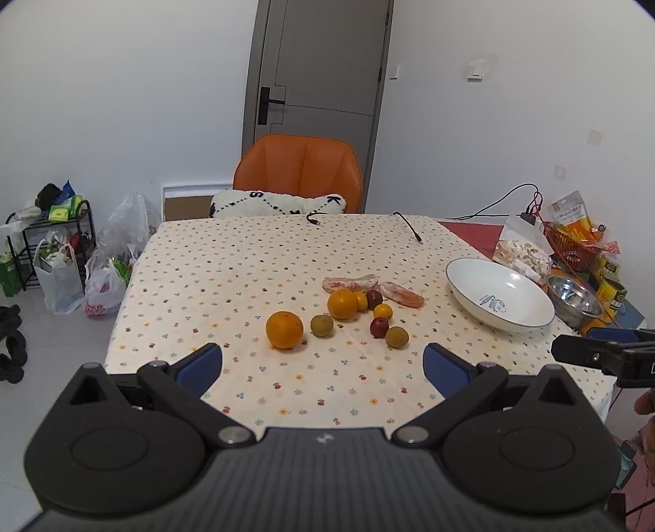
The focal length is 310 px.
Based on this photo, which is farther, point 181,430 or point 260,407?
point 260,407

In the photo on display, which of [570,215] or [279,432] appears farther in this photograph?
[570,215]

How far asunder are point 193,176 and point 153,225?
0.380 metres

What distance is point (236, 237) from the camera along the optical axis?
57.5 centimetres

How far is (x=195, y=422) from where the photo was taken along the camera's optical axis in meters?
0.062

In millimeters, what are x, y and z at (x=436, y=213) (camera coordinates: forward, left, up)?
(1466, -570, 304)

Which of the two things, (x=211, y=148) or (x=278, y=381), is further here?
(x=211, y=148)

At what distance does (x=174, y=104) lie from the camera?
1393mm

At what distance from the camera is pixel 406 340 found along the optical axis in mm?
349

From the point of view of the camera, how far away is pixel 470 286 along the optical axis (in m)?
0.491

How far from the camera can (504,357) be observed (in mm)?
348

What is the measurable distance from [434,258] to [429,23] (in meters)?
1.555

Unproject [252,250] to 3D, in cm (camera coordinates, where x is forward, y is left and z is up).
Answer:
(53.5, 12.8, 4.1)

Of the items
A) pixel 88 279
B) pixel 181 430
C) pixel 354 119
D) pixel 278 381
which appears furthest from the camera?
pixel 354 119

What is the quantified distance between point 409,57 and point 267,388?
1908 mm

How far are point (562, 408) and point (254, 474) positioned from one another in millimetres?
76

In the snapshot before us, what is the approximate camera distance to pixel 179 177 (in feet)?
5.322

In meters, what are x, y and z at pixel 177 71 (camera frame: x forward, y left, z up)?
(1.292, 0.833, 1.144)

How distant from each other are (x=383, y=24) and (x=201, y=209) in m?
1.715

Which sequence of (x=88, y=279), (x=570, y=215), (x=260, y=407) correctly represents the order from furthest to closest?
(x=88, y=279), (x=570, y=215), (x=260, y=407)

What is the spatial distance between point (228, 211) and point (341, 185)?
1.349 feet

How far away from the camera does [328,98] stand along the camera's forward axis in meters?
1.687

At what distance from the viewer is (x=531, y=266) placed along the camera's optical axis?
559mm
